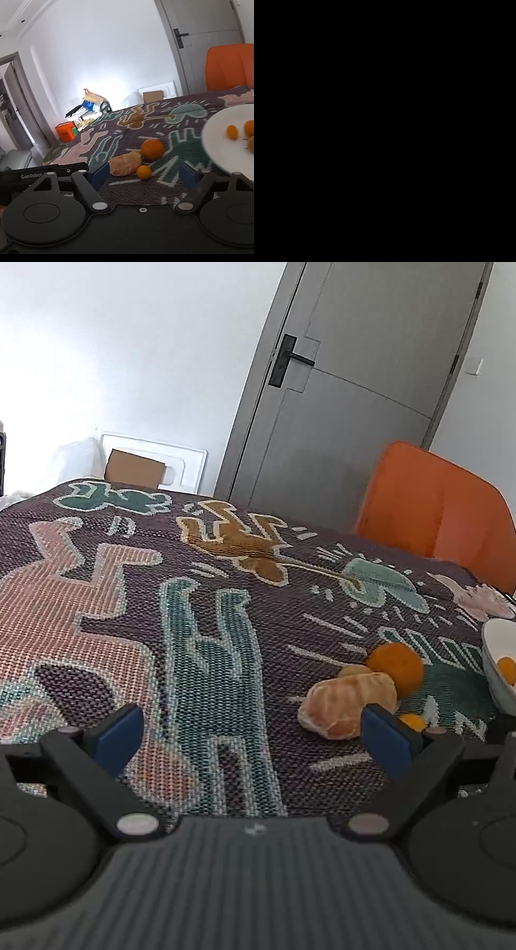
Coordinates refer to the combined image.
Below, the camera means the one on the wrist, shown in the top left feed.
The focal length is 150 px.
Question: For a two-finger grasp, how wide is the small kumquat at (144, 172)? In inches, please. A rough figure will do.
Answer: approximately 1 inch

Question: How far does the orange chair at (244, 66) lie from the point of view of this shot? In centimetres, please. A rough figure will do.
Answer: approximately 57 centimetres

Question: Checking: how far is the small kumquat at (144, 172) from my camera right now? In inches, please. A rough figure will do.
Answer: approximately 9 inches

